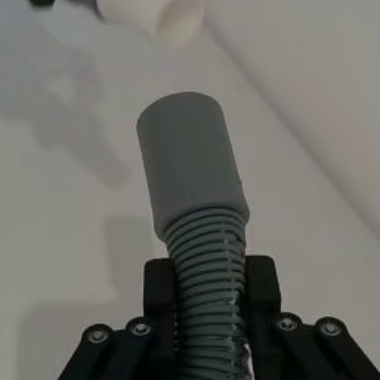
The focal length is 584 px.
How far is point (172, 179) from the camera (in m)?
0.17
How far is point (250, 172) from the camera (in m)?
0.42
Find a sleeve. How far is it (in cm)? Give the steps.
Pixel: (188, 154)
Edge pixels: (145, 170), (232, 153)
Apparent size = sqrt((232 - 145)^2 + (170 - 153)^2) = 89 px
True size: about 2.6 cm
Depth = focal length * true size / apparent size = 584 * 2.6 / 89 = 17.1 cm
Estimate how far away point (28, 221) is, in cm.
33.0
